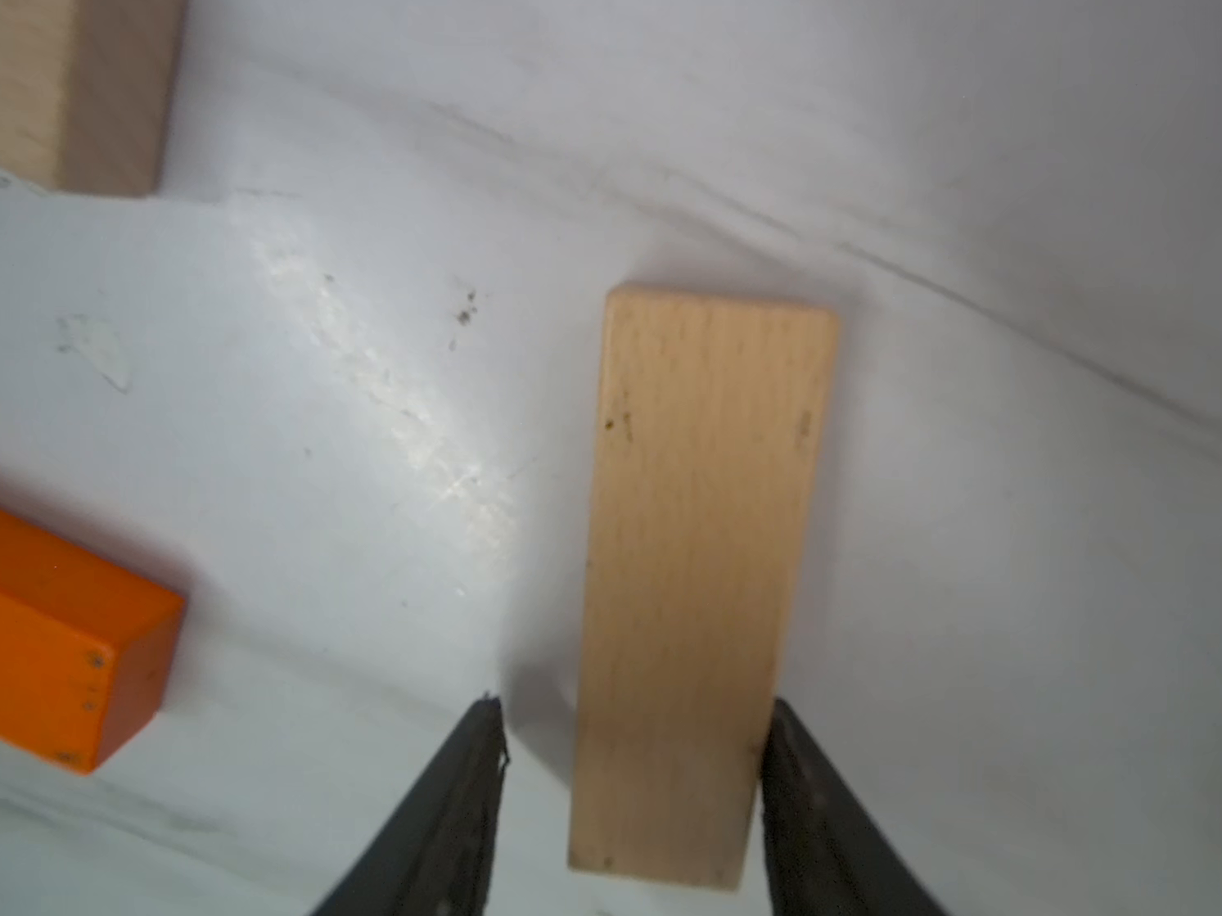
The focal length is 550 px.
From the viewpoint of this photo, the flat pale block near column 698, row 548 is 7.5 cm away.
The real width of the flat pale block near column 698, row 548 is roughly 2.9 cm.
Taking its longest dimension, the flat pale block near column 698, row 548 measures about 8.8 cm.
